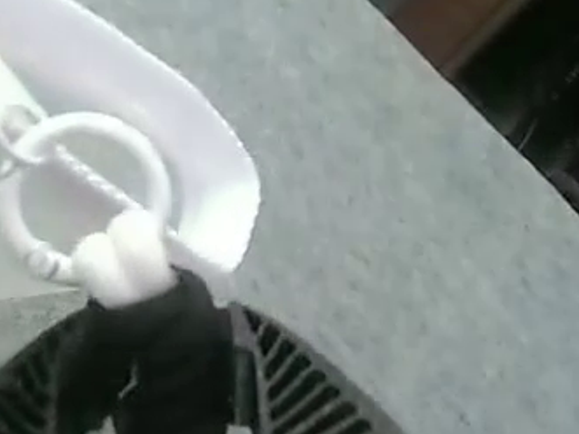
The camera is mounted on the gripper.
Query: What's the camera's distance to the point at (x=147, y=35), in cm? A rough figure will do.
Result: 40 centimetres
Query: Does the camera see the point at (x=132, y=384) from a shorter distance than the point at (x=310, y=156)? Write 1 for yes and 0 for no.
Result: 1
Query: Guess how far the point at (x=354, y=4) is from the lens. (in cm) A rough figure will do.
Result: 49 centimetres
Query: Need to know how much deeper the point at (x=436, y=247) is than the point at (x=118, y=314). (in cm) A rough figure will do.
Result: 31 centimetres
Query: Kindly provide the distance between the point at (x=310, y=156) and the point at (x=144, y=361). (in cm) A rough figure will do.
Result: 31 centimetres
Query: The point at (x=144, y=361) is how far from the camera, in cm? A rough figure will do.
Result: 12 centimetres
